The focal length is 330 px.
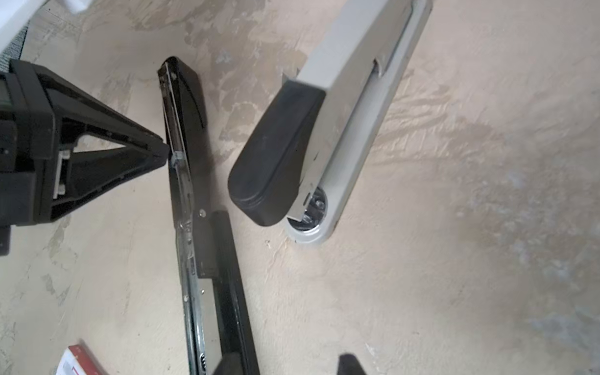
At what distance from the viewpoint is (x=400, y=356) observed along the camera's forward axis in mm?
166

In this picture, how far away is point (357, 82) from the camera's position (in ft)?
0.572

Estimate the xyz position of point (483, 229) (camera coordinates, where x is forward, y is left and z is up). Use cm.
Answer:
(15.9, -8.6, -1.9)

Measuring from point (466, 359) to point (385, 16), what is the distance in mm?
158

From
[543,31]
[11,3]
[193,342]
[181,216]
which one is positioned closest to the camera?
[11,3]

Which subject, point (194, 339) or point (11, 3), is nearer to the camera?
point (11, 3)

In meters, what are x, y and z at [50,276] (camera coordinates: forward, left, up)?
(0.372, 0.291, -0.097)

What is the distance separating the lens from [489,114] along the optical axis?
6.61 inches

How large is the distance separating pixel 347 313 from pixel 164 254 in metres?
0.168

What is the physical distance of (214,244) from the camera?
231mm

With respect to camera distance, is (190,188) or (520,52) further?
(190,188)

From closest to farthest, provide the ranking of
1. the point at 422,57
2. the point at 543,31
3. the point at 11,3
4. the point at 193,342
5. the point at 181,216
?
the point at 11,3
the point at 543,31
the point at 422,57
the point at 193,342
the point at 181,216

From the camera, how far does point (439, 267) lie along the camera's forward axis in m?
0.165

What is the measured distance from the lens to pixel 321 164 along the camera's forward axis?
17.9 centimetres

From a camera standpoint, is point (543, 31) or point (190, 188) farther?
point (190, 188)

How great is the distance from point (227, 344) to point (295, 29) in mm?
213

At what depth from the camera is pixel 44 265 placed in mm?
386

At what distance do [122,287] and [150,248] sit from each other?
0.156ft

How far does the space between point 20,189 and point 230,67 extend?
0.579ft

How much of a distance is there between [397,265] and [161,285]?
0.193 metres

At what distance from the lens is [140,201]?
0.308 m

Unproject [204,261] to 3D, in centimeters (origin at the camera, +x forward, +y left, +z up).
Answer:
(22.2, 6.5, -4.7)

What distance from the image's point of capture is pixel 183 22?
33.1 cm
